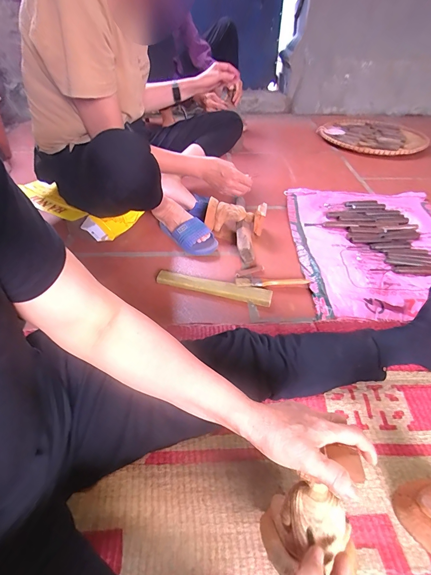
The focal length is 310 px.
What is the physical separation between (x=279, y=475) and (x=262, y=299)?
35.7 centimetres

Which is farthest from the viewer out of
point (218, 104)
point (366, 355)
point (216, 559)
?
point (218, 104)

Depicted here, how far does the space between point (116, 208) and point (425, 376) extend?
0.699m

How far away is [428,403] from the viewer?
0.543 meters

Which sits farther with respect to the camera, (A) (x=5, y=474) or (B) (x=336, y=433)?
(B) (x=336, y=433)

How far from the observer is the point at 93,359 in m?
0.362

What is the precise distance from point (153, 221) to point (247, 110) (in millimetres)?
1223

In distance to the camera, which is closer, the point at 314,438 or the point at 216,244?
the point at 314,438

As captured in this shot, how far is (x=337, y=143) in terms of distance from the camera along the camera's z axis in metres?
1.408

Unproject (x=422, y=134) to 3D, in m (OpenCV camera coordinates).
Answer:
(0.959, -0.706, 1.433)

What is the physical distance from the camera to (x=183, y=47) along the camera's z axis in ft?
4.383

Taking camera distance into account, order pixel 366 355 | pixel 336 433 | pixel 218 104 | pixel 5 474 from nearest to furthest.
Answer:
pixel 5 474 → pixel 336 433 → pixel 366 355 → pixel 218 104

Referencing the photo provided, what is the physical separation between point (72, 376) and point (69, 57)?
0.567 m

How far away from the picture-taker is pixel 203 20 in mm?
1323

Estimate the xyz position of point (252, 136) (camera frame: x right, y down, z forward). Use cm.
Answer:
(18.4, -75.5, 154.8)

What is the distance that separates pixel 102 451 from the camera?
1.371 ft

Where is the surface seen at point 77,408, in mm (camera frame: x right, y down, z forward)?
(-189, 166, 425)

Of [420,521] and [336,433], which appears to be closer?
[336,433]

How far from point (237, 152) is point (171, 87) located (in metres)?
0.505

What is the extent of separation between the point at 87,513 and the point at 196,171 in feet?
2.244

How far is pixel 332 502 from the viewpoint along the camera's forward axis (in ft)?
1.120

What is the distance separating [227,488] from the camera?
18.18 inches

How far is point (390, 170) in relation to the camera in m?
1.262
